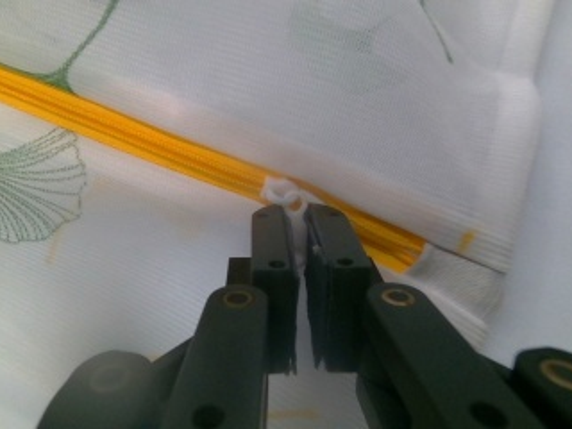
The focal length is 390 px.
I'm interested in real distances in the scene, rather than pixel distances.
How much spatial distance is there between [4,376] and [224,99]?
11.0cm

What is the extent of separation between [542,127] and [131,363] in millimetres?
136

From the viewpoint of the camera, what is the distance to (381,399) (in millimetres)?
69

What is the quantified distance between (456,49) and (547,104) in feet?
0.131

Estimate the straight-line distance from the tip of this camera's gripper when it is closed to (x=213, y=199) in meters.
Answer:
0.028

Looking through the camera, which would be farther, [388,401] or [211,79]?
[211,79]

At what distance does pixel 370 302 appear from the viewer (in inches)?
2.78

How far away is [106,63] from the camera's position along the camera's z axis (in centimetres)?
12.8

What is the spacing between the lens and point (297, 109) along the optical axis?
0.374 feet

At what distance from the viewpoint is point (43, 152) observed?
125mm

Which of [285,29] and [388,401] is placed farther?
[285,29]

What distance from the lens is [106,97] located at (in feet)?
0.421

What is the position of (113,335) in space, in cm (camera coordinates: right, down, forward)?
(-5.3, 3.7, 11.7)

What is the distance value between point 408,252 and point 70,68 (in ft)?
0.420

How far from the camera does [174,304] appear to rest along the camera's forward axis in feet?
0.382

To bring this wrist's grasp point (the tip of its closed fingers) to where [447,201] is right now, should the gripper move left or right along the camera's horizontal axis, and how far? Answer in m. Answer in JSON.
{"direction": "right", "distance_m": 0.041}

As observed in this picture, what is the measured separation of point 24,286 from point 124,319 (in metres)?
0.035

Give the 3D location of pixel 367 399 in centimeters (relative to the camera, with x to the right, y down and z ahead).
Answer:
(1.5, 3.5, 7.4)

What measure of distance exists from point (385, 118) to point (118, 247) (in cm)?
9.1

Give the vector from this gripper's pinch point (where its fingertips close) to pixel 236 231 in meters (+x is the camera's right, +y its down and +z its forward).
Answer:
(-0.017, -0.001, 0.007)

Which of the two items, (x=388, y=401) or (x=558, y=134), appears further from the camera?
(x=558, y=134)

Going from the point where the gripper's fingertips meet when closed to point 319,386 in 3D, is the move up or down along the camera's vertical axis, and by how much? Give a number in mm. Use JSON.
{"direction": "down", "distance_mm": 38}

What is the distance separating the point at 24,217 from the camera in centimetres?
12.3

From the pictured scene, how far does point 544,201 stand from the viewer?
0.123 m

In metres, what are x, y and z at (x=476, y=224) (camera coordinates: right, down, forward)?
(0.050, 0.003, 0.105)
